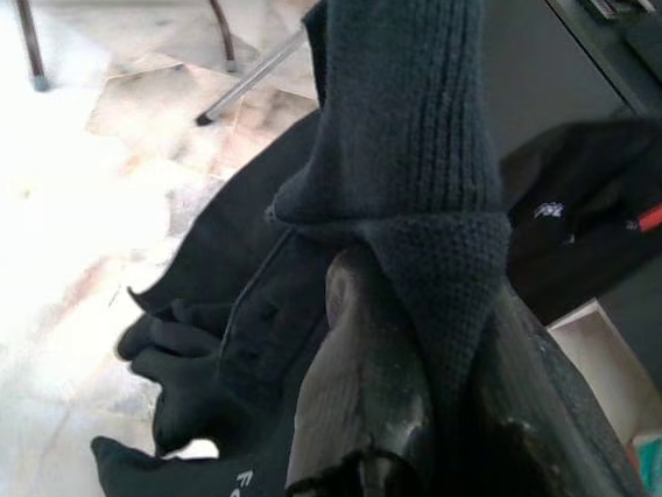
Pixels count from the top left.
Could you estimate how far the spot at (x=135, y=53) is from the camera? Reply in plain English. Maybe 1.142 m.
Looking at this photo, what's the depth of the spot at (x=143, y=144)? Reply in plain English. It's about 1.038 m away.
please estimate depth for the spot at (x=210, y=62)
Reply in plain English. Around 1.218 m.
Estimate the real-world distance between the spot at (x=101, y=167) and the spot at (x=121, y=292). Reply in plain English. Close to 0.279 m.
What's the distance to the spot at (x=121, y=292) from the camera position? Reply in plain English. 0.889 m or so.
